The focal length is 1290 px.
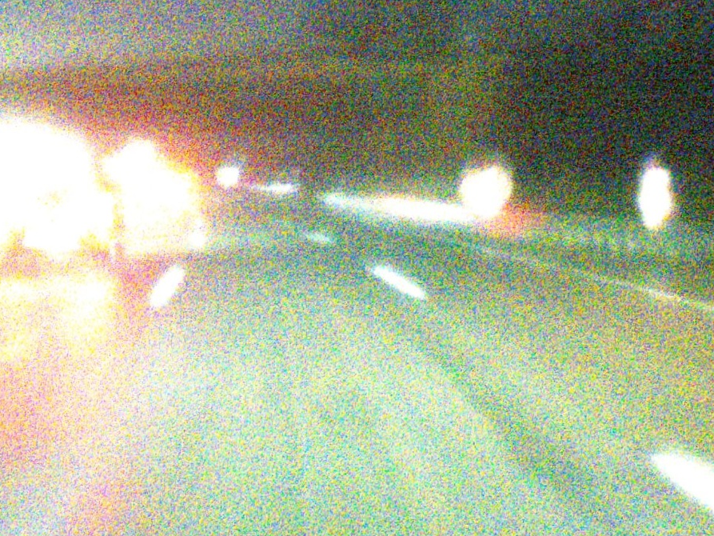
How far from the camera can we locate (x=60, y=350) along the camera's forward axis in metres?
12.0

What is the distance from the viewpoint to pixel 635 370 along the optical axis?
11.2 meters

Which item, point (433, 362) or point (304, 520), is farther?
point (433, 362)

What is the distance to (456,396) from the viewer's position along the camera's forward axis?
988 cm

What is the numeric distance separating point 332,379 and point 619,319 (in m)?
5.78

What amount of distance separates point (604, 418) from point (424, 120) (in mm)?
51940

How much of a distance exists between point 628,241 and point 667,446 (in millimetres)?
22668

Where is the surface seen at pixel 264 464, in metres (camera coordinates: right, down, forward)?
(-0.52, 1.04, 7.26)

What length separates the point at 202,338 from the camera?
516 inches

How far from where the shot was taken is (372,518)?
20.2ft

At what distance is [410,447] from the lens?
781 cm

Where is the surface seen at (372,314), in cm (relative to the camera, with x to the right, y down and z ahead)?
(20, 54, 1585)

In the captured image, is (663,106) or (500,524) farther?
(663,106)

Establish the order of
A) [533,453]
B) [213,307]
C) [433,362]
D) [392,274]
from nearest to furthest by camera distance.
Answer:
1. [533,453]
2. [433,362]
3. [213,307]
4. [392,274]

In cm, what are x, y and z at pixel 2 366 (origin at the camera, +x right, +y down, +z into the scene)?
(-305, 81, 1108)

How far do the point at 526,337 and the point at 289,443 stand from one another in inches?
241

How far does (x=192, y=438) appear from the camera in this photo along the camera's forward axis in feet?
26.4

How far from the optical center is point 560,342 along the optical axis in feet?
42.9

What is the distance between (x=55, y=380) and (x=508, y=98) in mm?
48654

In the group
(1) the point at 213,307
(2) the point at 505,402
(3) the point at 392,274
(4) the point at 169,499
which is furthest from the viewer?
(3) the point at 392,274

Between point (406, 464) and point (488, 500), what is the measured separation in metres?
0.90

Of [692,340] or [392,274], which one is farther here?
[392,274]

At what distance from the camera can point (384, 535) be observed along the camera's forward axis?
5823 mm
